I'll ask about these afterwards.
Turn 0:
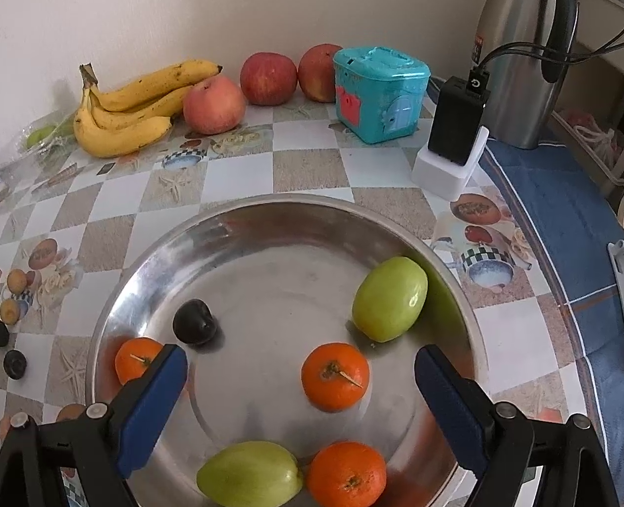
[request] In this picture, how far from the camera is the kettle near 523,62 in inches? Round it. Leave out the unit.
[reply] 9
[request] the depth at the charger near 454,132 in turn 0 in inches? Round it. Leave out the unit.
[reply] 8
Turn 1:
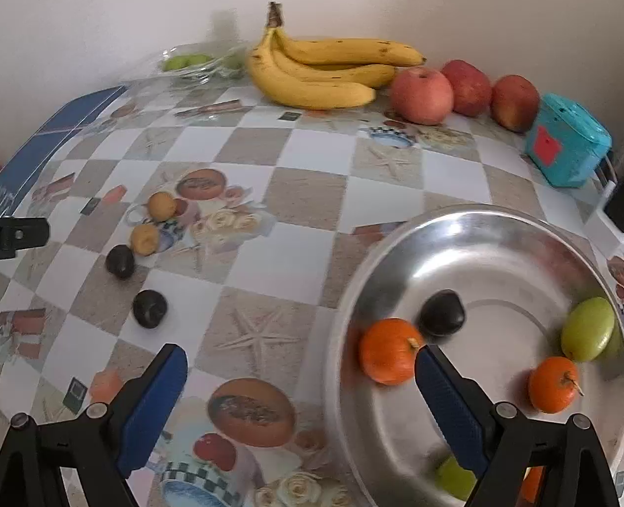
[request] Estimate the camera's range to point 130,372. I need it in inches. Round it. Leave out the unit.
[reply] 7
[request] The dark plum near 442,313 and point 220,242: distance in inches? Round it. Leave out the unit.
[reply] 6
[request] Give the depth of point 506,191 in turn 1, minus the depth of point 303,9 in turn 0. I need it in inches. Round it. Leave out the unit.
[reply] -3
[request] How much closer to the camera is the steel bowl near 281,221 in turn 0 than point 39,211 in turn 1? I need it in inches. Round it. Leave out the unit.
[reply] 2
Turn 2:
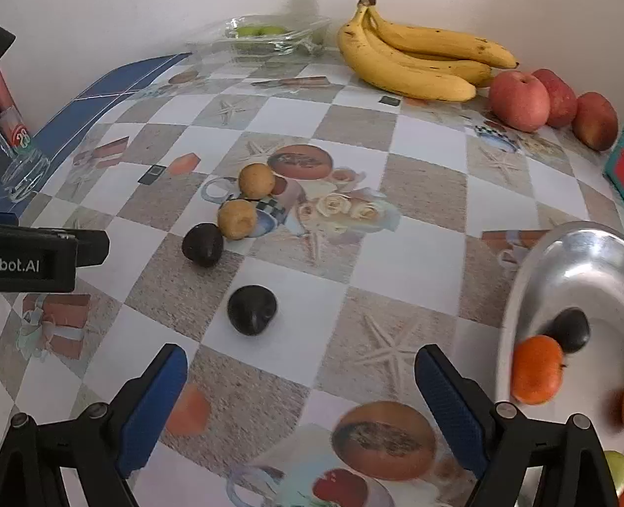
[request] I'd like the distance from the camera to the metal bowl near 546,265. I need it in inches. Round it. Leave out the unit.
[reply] 6
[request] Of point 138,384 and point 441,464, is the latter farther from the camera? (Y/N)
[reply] Y
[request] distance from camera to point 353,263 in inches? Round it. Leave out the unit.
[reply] 7
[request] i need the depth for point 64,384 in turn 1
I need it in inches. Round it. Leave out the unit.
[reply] 6
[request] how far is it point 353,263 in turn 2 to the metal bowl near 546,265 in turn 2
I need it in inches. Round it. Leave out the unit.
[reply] 5
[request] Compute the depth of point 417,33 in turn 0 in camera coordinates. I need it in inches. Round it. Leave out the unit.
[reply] 14
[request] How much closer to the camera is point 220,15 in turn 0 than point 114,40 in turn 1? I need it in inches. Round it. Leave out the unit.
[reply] 3
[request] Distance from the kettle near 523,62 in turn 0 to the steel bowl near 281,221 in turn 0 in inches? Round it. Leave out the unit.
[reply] 13
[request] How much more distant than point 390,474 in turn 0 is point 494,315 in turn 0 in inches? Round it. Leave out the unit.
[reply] 2
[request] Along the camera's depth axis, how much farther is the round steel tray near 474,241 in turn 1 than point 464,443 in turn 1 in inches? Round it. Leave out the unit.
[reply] 5
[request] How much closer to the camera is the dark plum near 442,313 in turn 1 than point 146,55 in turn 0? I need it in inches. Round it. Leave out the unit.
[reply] 7
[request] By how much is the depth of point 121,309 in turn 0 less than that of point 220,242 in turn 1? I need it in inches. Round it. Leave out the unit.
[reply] 2
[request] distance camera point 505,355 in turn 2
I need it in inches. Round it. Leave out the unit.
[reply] 4
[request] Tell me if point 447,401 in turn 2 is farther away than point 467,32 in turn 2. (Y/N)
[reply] N
